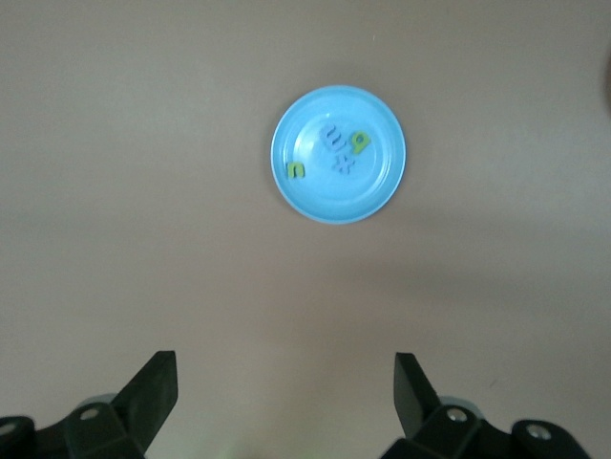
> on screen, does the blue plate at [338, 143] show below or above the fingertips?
Above
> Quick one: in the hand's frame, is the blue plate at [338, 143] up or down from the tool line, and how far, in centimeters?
Up 16.3 cm
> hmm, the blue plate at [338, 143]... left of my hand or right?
Right
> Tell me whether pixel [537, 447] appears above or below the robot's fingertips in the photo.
Below
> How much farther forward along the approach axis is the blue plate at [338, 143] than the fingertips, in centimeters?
Around 41.5 cm
